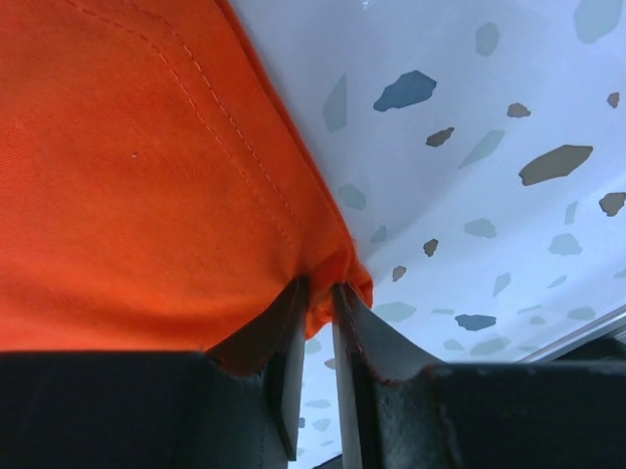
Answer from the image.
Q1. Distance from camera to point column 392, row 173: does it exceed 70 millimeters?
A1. yes

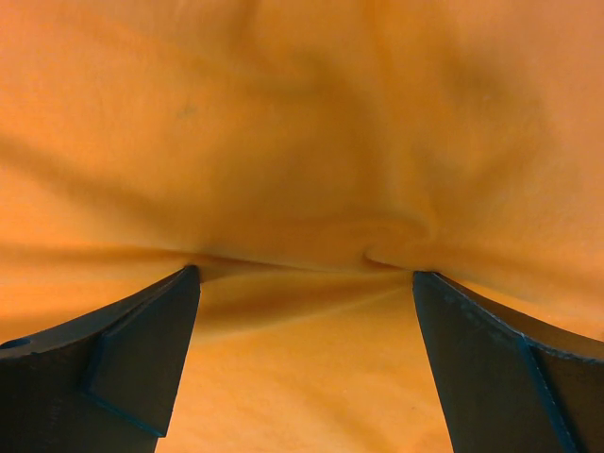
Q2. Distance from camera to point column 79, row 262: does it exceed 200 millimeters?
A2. no

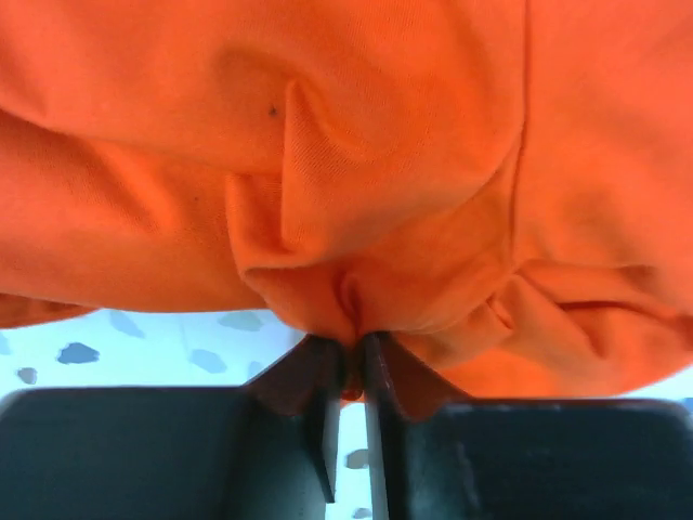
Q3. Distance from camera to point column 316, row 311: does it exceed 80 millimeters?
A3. yes

